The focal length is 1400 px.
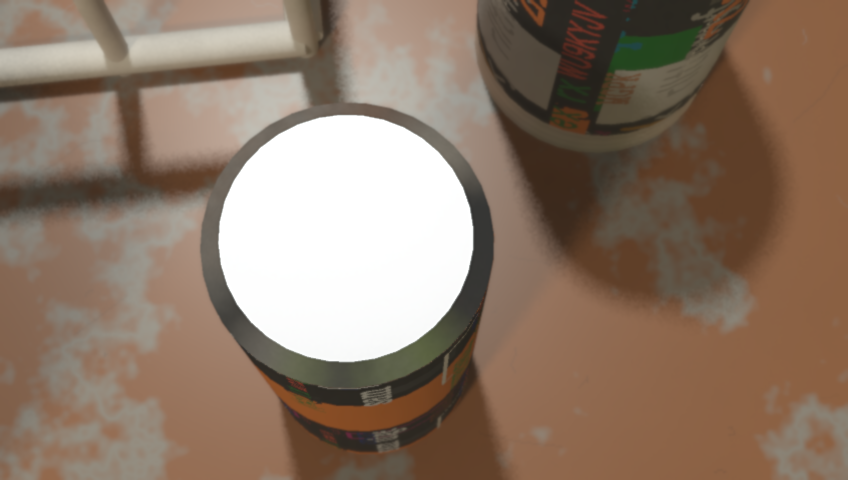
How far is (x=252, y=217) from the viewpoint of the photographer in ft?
0.81

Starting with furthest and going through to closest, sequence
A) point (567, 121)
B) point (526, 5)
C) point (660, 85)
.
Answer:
1. point (567, 121)
2. point (660, 85)
3. point (526, 5)

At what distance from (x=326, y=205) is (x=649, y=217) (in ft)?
0.52

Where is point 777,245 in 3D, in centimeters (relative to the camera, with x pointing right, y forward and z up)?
(9.8, 38.5, -0.2)

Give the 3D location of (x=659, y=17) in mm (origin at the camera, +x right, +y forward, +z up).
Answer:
(50, 299, 48)

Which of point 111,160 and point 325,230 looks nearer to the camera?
point 325,230

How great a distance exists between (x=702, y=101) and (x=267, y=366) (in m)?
0.19

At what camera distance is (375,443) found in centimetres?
34.0

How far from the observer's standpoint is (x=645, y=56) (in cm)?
32.1

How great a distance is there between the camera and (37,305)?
38.0 cm

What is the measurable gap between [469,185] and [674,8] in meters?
0.07

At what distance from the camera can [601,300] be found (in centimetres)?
38.1

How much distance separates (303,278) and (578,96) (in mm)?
128

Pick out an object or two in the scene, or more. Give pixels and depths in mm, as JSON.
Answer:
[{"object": "can", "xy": [352, 270], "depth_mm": 246}]

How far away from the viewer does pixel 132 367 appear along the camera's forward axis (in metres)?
0.38

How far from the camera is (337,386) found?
0.802ft

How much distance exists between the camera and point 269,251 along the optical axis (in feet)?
0.81

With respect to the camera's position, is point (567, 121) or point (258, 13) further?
point (258, 13)
